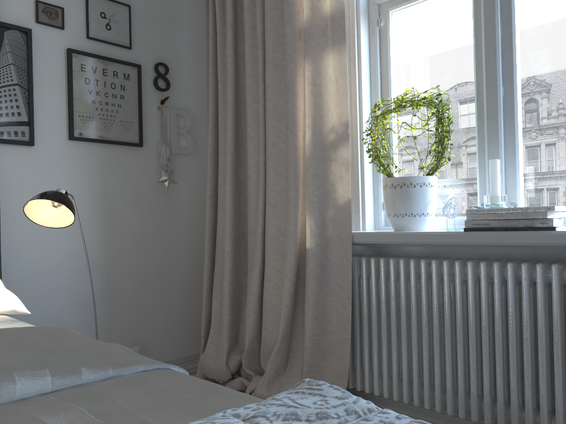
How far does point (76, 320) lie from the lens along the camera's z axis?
223 centimetres

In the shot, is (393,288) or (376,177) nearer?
(393,288)

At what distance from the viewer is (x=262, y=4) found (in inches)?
86.8

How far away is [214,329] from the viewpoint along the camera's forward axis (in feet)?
7.52

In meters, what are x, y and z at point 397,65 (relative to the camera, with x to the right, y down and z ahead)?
(0.50, -0.68, 2.14)

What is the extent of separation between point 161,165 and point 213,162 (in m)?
0.33

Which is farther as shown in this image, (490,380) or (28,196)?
(28,196)

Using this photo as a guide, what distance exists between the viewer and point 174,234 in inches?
103

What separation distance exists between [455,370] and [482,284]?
343 mm

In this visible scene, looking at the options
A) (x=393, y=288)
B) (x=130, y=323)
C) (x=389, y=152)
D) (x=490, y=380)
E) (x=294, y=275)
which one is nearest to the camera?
(x=490, y=380)

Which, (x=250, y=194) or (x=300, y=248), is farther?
(x=250, y=194)

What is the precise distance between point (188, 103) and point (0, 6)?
37.8 inches

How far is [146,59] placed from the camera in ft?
8.26

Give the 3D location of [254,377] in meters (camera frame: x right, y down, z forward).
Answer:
(-0.13, 0.70, 2.19)

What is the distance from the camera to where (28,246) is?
82.4 inches

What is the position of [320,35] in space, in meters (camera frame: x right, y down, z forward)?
(0.15, -0.75, 1.99)

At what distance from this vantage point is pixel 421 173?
2.06 m

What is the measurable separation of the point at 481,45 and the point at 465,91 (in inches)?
6.8

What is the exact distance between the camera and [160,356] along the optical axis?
2.54 metres

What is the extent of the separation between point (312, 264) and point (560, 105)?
106 centimetres

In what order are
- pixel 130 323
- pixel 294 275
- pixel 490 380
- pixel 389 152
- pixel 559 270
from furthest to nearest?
pixel 130 323
pixel 389 152
pixel 294 275
pixel 490 380
pixel 559 270

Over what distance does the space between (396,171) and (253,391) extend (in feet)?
3.65

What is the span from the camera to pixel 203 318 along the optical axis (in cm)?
236
